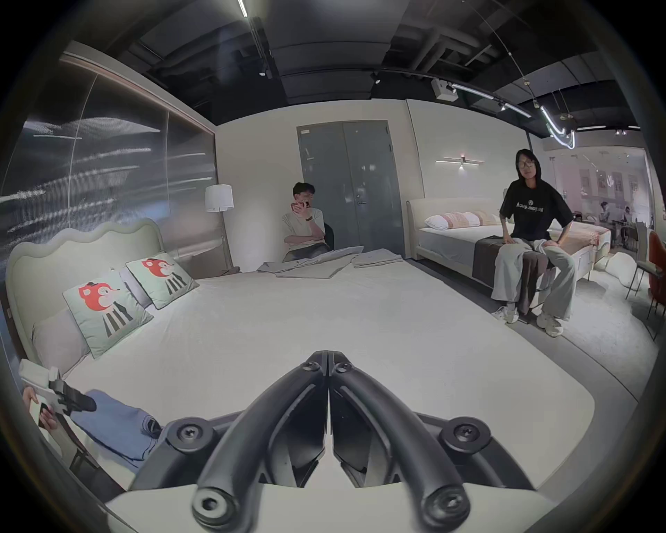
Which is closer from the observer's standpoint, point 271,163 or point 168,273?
point 168,273

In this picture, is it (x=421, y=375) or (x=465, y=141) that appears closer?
(x=421, y=375)

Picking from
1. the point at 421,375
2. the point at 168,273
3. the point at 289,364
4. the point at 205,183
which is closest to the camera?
the point at 421,375

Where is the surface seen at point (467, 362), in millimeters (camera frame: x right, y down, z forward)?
(285, 200, 324)

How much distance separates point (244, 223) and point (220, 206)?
0.759 metres

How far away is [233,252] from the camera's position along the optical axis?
9.503ft

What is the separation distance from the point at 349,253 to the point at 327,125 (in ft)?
7.881

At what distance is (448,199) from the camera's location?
2708 millimetres

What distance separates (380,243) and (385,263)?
6.666 feet

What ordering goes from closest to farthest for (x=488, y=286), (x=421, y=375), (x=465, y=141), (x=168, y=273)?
(x=421, y=375) → (x=168, y=273) → (x=488, y=286) → (x=465, y=141)

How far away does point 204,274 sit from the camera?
212.2 cm

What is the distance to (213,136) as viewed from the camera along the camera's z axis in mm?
2437

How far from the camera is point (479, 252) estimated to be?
4.717 ft

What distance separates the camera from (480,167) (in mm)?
2725

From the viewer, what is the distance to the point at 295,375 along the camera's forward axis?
0.266 feet

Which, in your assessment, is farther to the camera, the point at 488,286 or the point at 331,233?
the point at 331,233

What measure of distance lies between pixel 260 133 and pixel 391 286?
10.197ft

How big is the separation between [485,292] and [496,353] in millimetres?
1600

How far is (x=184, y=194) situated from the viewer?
1.825 meters

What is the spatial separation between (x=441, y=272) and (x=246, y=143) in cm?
341.4

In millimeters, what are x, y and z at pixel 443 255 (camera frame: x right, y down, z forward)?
(1321, -144, 2133)

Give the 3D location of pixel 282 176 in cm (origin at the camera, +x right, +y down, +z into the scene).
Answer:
(-75.5, -137.1, 270.9)

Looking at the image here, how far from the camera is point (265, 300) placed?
0.820 metres
